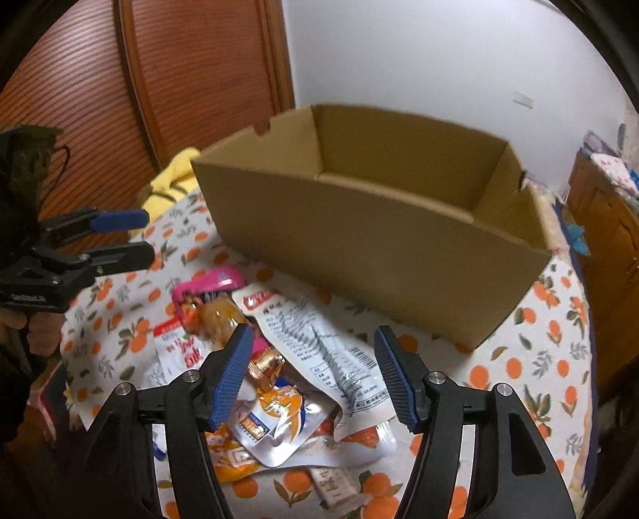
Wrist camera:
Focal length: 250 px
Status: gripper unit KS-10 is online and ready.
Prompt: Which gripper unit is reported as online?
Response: KS-10

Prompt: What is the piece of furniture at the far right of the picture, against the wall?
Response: It is a brown wooden cabinet.

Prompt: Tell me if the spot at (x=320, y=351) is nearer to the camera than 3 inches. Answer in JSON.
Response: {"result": false}

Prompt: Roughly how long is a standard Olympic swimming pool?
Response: 50 metres

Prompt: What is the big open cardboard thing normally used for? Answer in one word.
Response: Storage

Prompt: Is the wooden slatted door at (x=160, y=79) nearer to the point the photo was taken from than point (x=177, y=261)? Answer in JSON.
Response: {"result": false}

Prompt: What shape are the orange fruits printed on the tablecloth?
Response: Round

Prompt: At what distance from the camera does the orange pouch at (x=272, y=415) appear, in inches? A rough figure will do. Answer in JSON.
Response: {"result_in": 5}

